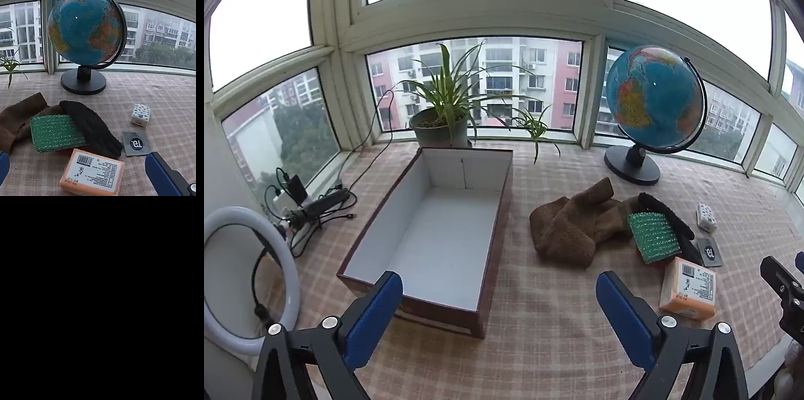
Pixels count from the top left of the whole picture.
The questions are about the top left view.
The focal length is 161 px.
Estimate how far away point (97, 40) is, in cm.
38.5
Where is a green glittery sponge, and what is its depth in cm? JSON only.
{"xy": [57, 133], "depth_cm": 33.4}
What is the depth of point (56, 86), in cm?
59.0
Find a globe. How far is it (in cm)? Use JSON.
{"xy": [87, 28], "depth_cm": 36.6}
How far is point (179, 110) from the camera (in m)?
0.506
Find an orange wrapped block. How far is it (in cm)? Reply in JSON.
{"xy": [93, 176], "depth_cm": 27.8}
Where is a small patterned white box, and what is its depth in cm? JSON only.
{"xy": [140, 114], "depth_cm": 44.2}
